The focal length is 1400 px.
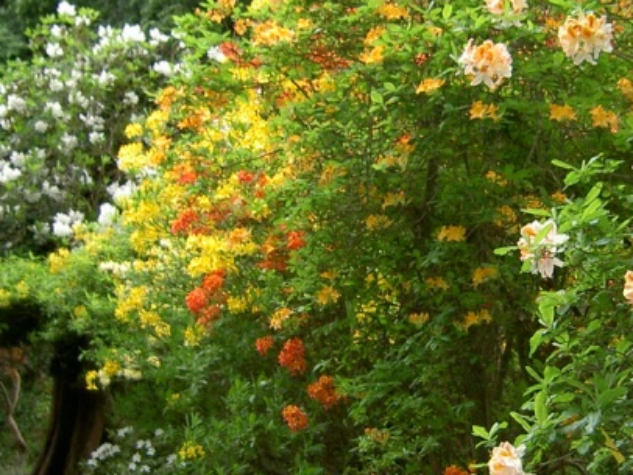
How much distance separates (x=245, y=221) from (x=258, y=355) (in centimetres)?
127

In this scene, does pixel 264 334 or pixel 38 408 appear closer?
pixel 264 334

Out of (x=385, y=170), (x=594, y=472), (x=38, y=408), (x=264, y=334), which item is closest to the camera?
(x=594, y=472)

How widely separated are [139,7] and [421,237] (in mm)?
10934

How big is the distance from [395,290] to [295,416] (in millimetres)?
1078

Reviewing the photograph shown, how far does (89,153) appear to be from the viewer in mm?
15065

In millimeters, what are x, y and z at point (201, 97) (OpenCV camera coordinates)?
(-577, -716, 7333)

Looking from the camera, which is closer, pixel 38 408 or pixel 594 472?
pixel 594 472

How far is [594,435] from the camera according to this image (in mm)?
3467

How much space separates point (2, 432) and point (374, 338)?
57.3ft

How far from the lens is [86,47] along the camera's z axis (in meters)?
15.2

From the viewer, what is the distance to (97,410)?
14870mm

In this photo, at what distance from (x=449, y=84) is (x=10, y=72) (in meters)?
10.7

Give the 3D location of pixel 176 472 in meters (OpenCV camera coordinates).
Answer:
(-1.01, 1.72, 10.39)

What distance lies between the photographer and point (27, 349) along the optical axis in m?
17.0

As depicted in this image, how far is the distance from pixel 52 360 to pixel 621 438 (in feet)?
38.7

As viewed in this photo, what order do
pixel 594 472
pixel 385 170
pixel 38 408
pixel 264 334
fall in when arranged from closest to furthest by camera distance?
1. pixel 594 472
2. pixel 385 170
3. pixel 264 334
4. pixel 38 408

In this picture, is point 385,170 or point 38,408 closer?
point 385,170

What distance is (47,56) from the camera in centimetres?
1565

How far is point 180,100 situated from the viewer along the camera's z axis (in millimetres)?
7529

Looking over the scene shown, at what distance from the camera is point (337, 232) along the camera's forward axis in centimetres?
604

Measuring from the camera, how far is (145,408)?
12385 mm

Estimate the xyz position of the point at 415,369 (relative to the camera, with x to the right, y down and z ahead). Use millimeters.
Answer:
(432, 580, 6122)
